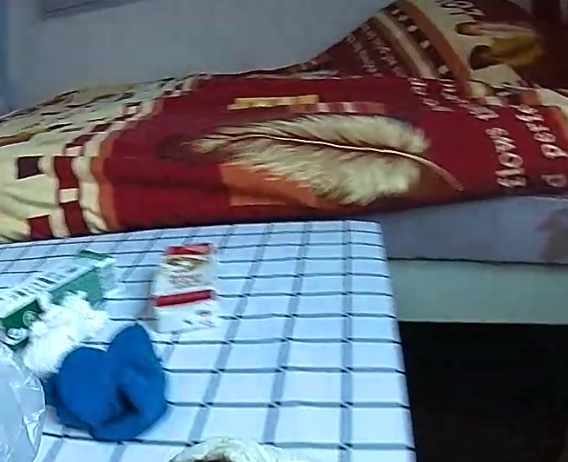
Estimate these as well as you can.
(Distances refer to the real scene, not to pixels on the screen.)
The distance of point (518, 108) from point (109, 196) is about 58.0 centimeters.
The distance of point (218, 201) from point (196, 178) is about 4.3 centimeters.
The distance of point (280, 199) from point (362, 412) is about 38.3 centimeters.
Of point (326, 2) and point (362, 412), the camera is farther from point (326, 2).
In this image, the depth of point (109, 196) is roughly 69.3 centimeters.
